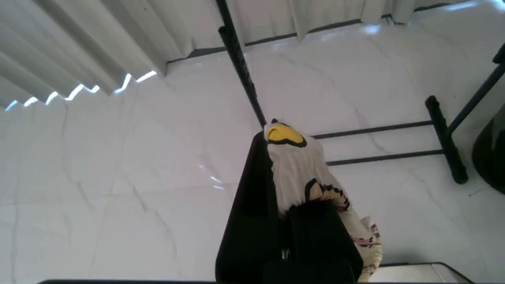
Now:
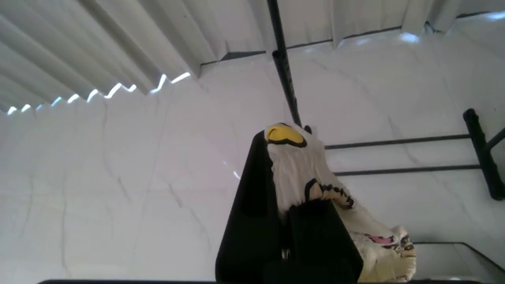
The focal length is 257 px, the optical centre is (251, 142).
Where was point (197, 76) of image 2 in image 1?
[163, 74]
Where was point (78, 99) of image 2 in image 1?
[36, 102]
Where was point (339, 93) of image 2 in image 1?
[306, 86]
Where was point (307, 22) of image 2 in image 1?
[272, 16]
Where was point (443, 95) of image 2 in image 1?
[405, 84]
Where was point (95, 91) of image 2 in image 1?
[55, 93]
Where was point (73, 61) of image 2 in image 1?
[26, 60]
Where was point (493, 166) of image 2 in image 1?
[454, 151]
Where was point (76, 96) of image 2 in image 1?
[34, 99]
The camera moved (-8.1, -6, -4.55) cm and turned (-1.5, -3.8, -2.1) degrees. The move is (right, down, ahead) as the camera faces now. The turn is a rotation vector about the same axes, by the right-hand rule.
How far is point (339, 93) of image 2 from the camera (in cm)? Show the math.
Same point in image 1: (306, 86)
Lens distortion: small
Without the rotation = (306, 86) rotated by (1.5, 3.8, 2.1) degrees = (327, 80)
Parallax in y = 80 - 93 = -13 px
Pixels from centre = 80 - 142 = -62 px
Depth = (focal length * move down - pixels from centre * move ahead) / parallax = (257 * (-6) - (-62) * (-4.55)) / (-13) = (-1542 - 282.1) / (-13) = -1824.1 / (-13) = 140.3 cm
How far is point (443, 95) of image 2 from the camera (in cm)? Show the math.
Same point in image 1: (405, 84)
Lens distortion: small
Without the rotation = (405, 84) rotated by (1.5, 3.8, 2.1) degrees = (433, 80)
Parallax in y = 80 - 95 = -15 px
Pixels from centre = 80 - 142 = -62 px
Depth = (focal length * move down - pixels from centre * move ahead) / parallax = (257 * (-6) - (-62) * (-4.55)) / (-15) = (-1542 - 282.1) / (-15) = -1824.1 / (-15) = 121.6 cm
